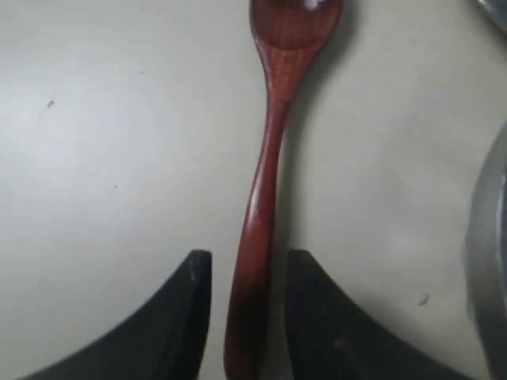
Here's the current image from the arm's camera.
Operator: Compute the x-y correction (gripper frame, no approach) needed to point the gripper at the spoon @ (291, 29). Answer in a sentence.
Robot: Aligning the claw with the spoon @ (291, 29) in the tool frame takes 1.7 cm right and 7.1 cm up.
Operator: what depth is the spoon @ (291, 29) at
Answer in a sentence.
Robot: The camera is 16.4 cm from the spoon @ (291, 29).
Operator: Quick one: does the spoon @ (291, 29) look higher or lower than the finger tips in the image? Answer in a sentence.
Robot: The spoon @ (291, 29) is higher in the image.
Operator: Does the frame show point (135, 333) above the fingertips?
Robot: No.
